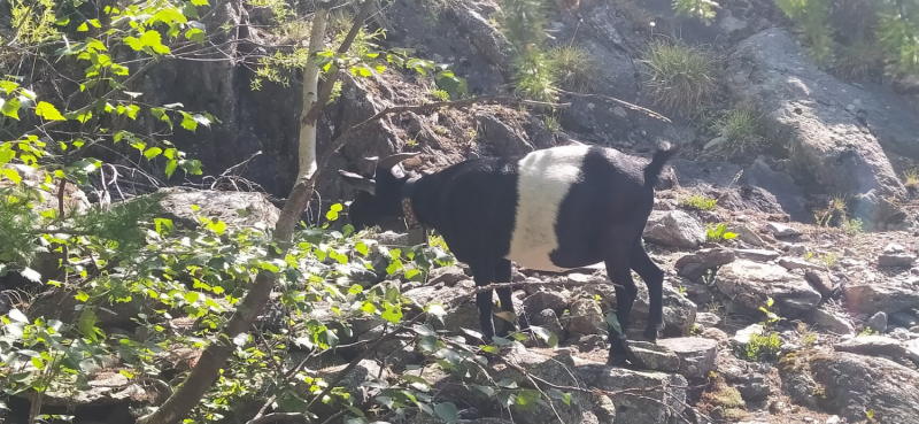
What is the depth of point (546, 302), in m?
6.355
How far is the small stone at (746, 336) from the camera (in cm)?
657.0
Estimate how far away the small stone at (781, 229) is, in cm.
901.6
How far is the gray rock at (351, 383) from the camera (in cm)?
483.6
